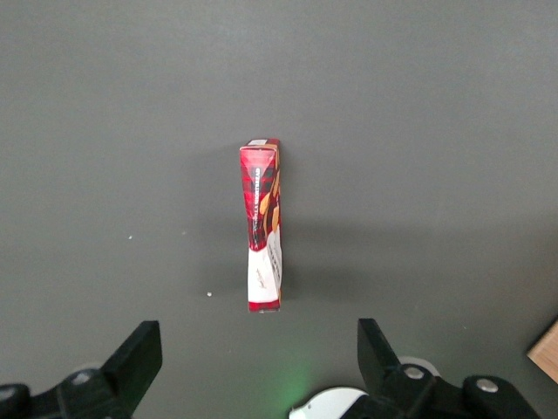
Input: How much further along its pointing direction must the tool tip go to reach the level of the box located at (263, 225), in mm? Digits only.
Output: 257
